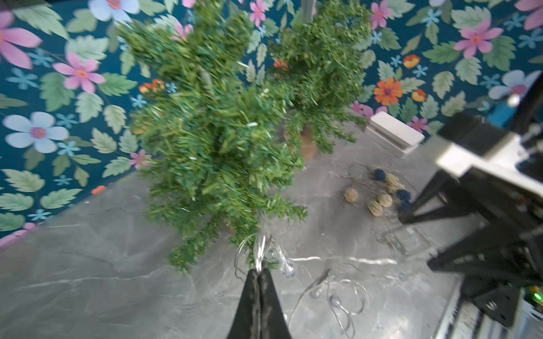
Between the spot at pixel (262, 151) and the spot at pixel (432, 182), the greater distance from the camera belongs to the spot at pixel (432, 182).
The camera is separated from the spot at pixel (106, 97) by 452 millimetres.
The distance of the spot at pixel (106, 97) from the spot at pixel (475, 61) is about 931 millimetres.
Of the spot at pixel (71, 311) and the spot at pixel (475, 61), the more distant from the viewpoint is the spot at pixel (475, 61).
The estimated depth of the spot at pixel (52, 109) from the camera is 399 millimetres.
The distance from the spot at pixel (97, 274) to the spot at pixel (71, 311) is 63 millimetres.
